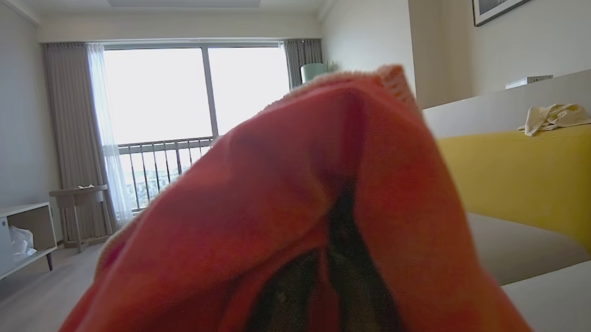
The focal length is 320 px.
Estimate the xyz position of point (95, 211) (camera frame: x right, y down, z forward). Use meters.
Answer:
(-1.873, 0.423, 3.176)

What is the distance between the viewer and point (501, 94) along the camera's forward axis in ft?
4.474

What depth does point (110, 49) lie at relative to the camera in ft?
11.621

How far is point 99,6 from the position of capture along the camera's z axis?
10.523 feet

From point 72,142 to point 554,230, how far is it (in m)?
3.897

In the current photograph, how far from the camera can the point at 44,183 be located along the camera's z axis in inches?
120.71

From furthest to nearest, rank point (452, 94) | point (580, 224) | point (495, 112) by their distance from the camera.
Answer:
1. point (452, 94)
2. point (495, 112)
3. point (580, 224)

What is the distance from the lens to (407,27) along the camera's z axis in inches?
84.16

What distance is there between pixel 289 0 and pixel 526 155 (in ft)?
10.176

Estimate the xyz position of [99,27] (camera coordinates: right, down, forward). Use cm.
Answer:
(-199.8, -142.1, 332.9)

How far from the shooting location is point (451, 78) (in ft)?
6.985

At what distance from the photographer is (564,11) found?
1333 mm

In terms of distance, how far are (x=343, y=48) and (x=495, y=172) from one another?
8.103 feet

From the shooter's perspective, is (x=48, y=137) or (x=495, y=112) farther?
(x=48, y=137)

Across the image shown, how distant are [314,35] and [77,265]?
10.529ft

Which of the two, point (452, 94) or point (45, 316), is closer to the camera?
point (45, 316)

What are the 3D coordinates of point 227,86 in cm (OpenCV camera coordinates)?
(-78.9, -93.0, 380.1)

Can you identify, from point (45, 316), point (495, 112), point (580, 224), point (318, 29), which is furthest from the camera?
point (318, 29)

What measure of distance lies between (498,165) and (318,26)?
3178 mm

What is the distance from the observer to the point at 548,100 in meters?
1.152

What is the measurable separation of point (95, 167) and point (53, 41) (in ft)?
4.310

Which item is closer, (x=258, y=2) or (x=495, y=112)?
(x=495, y=112)

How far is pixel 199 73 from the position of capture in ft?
12.268
